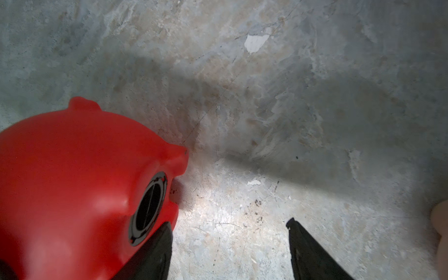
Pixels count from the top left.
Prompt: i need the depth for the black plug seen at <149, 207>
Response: about 11.0 centimeters

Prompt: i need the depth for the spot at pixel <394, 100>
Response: about 12.5 centimeters

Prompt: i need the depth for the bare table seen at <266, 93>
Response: about 14.2 centimeters

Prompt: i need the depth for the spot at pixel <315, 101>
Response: about 13.5 centimeters

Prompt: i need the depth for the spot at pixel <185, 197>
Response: about 16.1 centimeters

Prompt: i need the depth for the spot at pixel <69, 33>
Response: about 17.4 centimeters

